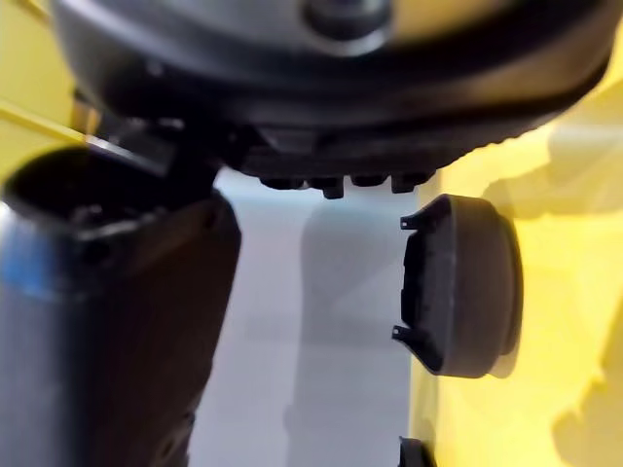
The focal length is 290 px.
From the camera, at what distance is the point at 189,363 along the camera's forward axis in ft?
0.21

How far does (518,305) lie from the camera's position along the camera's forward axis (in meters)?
0.19

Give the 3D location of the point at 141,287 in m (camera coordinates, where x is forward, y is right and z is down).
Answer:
(0.047, -0.028, 0.007)

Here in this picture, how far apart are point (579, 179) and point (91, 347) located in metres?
0.19

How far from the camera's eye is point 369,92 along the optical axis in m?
0.04

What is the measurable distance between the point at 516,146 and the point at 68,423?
25.2 cm

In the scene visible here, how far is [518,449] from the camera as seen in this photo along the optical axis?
18.2 cm

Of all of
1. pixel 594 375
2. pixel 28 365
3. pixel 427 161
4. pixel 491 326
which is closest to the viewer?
pixel 28 365

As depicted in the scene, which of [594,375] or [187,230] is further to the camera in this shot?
[594,375]

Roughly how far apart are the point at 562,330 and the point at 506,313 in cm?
4.3

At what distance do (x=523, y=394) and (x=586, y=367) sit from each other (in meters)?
0.06

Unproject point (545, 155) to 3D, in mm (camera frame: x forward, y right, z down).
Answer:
(170, 130, -50)

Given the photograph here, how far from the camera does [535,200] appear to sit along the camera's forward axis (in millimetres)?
178

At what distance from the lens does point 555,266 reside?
6.24 inches

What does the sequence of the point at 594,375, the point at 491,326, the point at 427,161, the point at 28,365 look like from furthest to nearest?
the point at 491,326 → the point at 594,375 → the point at 427,161 → the point at 28,365

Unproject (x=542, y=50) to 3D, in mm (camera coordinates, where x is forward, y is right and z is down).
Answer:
(43, 33, -28)

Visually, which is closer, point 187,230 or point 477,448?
point 187,230

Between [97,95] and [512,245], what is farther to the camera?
[512,245]

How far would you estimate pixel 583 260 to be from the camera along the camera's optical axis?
139 mm

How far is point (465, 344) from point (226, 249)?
0.19 metres

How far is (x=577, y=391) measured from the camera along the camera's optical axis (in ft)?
0.45

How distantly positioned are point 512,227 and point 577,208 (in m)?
0.06

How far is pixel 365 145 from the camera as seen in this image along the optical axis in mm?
63
